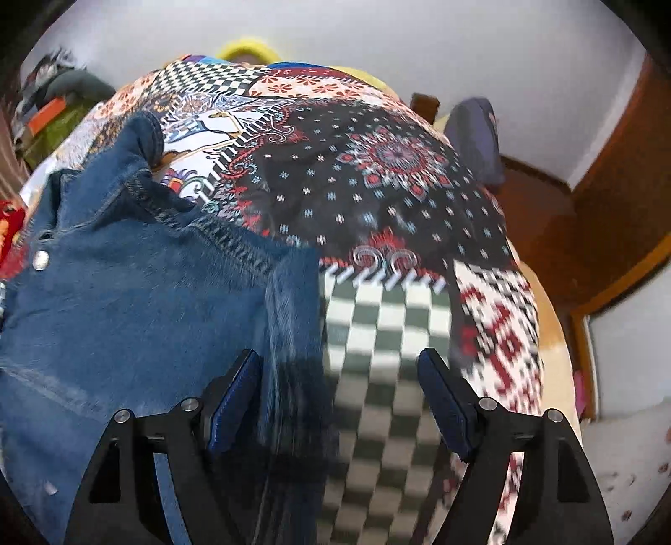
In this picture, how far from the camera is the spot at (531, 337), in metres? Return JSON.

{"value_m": 0.134}

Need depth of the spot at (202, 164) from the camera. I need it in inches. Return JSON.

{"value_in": 6.8}

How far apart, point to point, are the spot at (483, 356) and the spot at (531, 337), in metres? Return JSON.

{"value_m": 0.045}

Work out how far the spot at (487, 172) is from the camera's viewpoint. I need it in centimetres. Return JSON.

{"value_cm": 96.2}

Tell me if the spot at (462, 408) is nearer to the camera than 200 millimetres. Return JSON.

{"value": true}

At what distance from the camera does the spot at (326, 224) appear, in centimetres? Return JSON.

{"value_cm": 17.5}

